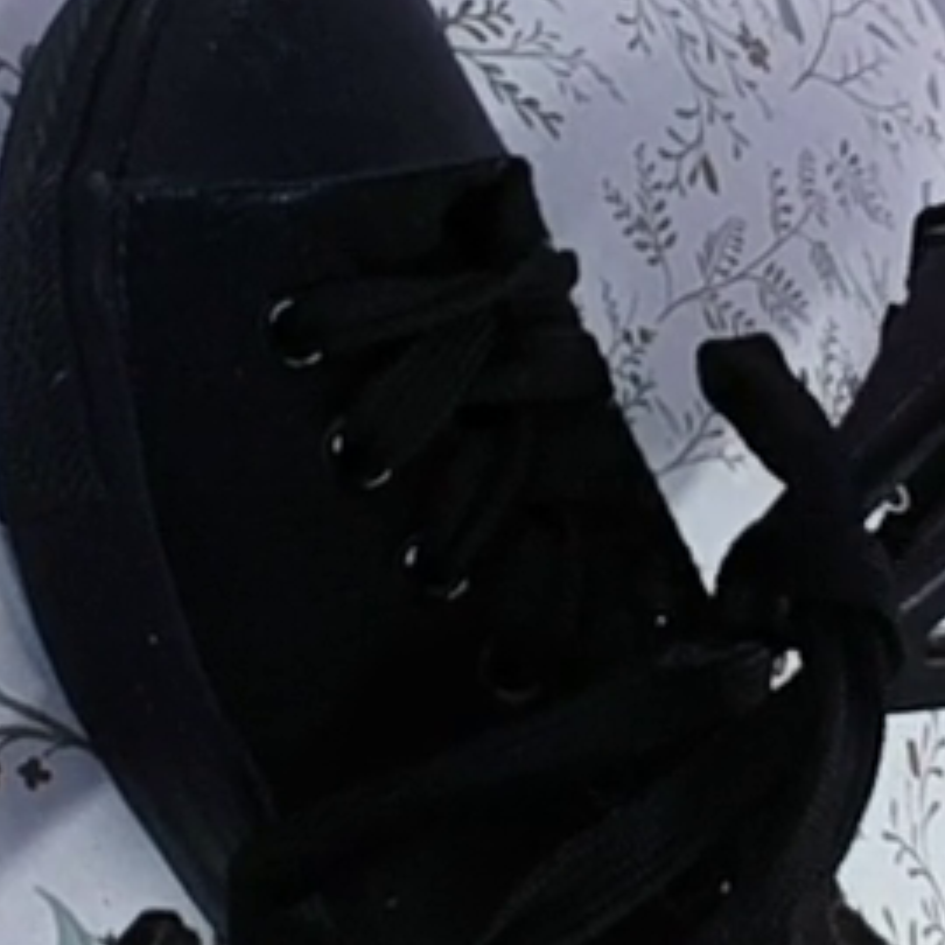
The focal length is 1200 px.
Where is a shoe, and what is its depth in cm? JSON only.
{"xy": [509, 796], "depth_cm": 13.2}
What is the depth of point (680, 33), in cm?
33.7
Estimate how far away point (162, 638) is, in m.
0.129
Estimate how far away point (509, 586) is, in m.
0.143
